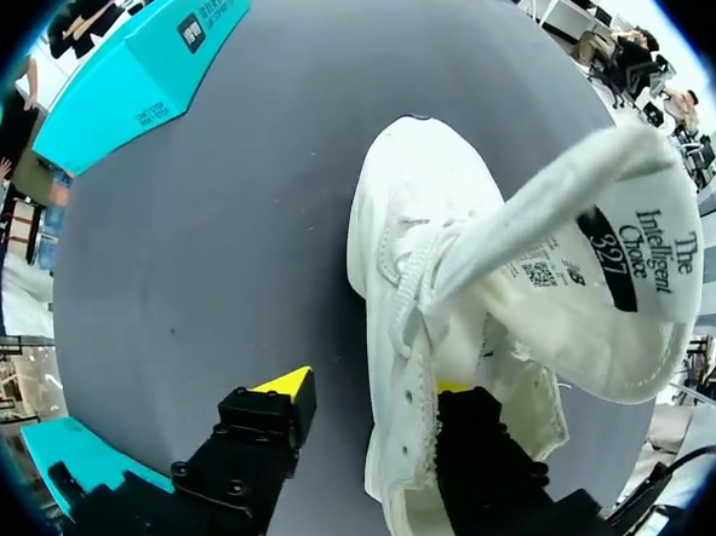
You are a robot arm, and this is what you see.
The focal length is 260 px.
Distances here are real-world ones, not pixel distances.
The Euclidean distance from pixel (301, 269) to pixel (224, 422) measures 12.5 centimeters.
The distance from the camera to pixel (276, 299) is 17.5 centimeters.
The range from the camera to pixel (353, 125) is 19.9 centimeters.
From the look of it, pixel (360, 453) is 15.5 centimeters from the camera.
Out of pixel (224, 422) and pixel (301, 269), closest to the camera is pixel (224, 422).
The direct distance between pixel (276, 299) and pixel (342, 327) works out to 5.1 centimeters.
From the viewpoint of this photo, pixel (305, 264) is 17.9 centimeters away.
